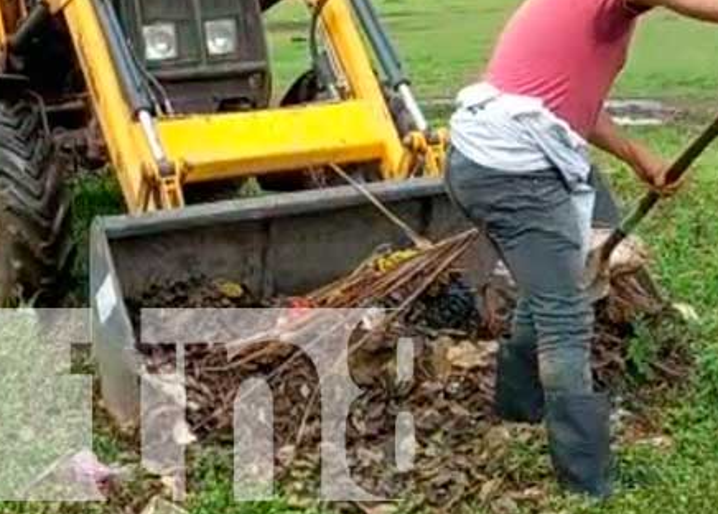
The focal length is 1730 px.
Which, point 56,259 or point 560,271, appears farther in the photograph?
point 56,259

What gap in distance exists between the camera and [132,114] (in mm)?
6610

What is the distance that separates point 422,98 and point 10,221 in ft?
31.6

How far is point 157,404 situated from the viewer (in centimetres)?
560

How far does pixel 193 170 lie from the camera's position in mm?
6526

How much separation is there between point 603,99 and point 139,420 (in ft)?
5.92

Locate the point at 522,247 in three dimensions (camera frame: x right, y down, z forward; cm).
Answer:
(50, -3, 526)

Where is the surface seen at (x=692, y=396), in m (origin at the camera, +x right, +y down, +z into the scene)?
(1.15, 0.48, 5.95)

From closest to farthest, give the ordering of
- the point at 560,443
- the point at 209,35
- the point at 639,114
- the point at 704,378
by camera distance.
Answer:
the point at 560,443 < the point at 704,378 < the point at 209,35 < the point at 639,114

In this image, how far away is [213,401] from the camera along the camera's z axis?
5.68 meters

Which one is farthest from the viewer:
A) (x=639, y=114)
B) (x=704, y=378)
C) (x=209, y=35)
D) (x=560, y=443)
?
(x=639, y=114)

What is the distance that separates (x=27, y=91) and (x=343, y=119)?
153 cm

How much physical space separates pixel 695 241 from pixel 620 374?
2.62 meters

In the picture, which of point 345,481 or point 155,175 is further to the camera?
point 155,175

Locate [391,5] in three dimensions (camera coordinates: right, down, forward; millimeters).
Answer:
(666, -5213, 35928)

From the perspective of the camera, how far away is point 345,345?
5.85 m

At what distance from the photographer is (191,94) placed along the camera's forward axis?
7.30 metres

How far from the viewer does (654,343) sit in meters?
6.07

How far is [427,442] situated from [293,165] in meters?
1.65

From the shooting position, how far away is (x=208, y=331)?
19.8 ft

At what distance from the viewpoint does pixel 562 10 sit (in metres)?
5.07

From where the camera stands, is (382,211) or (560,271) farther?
(382,211)

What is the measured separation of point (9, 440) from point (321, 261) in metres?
1.39
